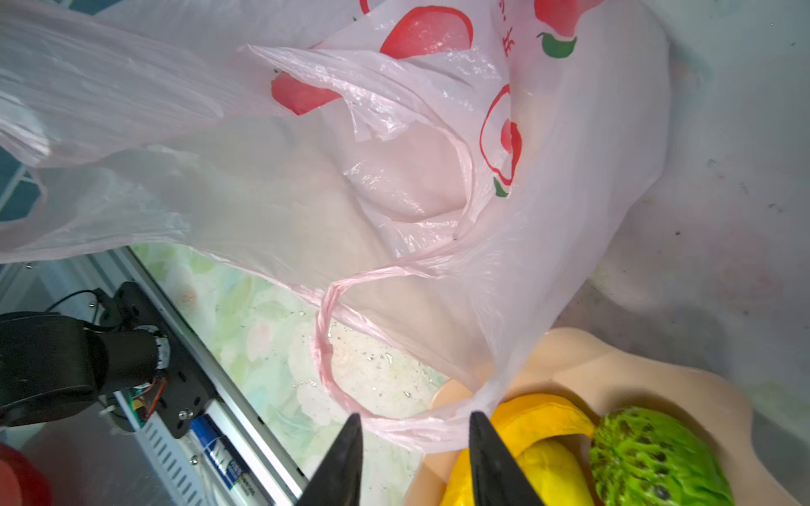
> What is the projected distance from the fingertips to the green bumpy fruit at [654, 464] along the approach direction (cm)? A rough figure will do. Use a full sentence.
Projected onto the approach axis, the distance from the fingertips to the green bumpy fruit at [654, 464] comes to 4 centimeters.
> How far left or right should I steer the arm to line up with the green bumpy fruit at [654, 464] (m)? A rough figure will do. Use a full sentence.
The horizontal offset in the image from the tool tip to the green bumpy fruit at [654, 464] is 0.15 meters to the right.
